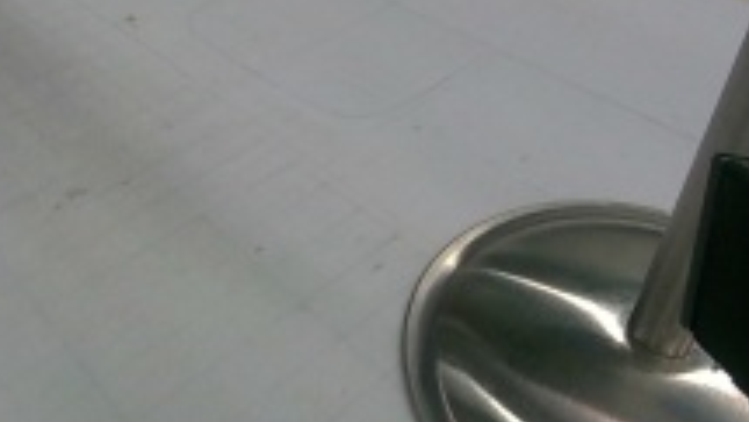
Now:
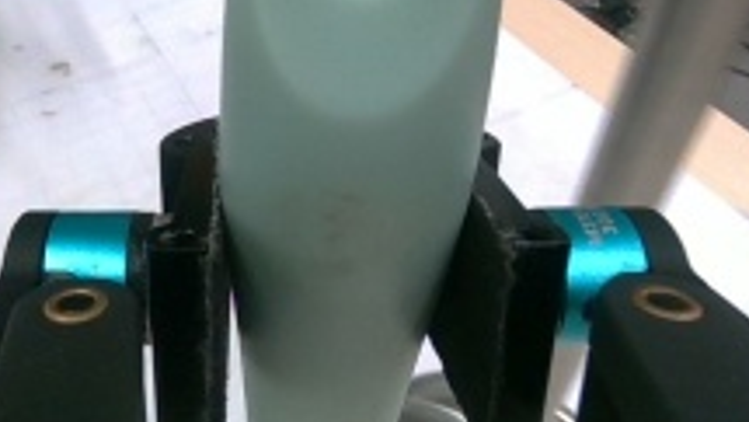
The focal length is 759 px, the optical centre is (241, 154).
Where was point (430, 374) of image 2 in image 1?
[497, 215]
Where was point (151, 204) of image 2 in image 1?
[53, 107]
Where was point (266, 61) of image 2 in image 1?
moved
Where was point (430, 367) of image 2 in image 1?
[493, 209]
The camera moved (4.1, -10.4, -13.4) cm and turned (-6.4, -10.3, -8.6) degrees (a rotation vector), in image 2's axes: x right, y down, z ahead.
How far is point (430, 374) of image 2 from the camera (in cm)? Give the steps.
Same point in image 1: (497, 215)
Lens distortion: small
Without the rotation = (497, 215) rotated by (6.4, 10.3, 8.6) degrees = (651, 183)
Parallax in x = 651 - 430 = 221 px
Pixels from centre = 651 - 241 = 410 px
Depth = (focal length · move right - pixels from centre · move ahead) / parallax = (759 · 4.1 - 410 · (-13.4)) / 221 = (3111.9 - (-5494)) / 221 = 8605.9 / 221 = 38.9 cm
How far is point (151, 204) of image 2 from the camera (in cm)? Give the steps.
Same point in image 1: (53, 107)
Lens distortion: small
Without the rotation = (53, 107) rotated by (6.4, 10.3, 8.6) degrees = (206, 6)
Parallax in y = 6 - 204 = -198 px
Pixels from centre = 6 - 154 = -148 px
Depth = (focal length · move down - pixels from centre · move ahead) / parallax = (759 · (-10.4) - (-148) · (-13.4)) / (-198) = (-7893.6 - 1983.2) / (-198) = -9876.8 / (-198) = 49.9 cm
